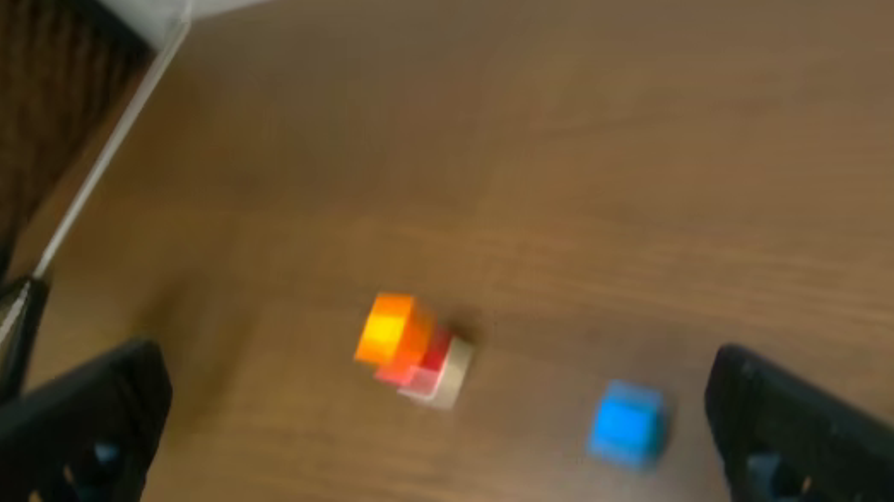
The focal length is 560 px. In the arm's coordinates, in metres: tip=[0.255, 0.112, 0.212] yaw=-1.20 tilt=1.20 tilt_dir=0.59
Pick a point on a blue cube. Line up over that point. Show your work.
Blue cube: at (629, 424)
Where the gripper would land: below the picture
Offset right in the picture ≈ -0.007 m
Offset up in the picture ≈ 0.041 m
Picture right, in the arm's axes = (cos(yaw), sin(yaw)) = (cos(-1.20), sin(-1.20)) = (0.362, -0.932)
Picture up, in the arm's axes = (-sin(yaw), cos(yaw)) = (0.932, 0.362)
Move = offset right * picture right + offset up * picture up = -0.007 * (0.362, -0.932) + 0.041 * (0.932, 0.362) = (0.036, 0.021) m
New position = tip + move = (0.255, 0.112) + (0.036, 0.021) = (0.291, 0.133) m
Distance to move = sqrt(0.036^2 + 0.021^2) = 0.042 m
Lined up to begin with (within 0.02 m)? 0.042 >= 0.02, so no
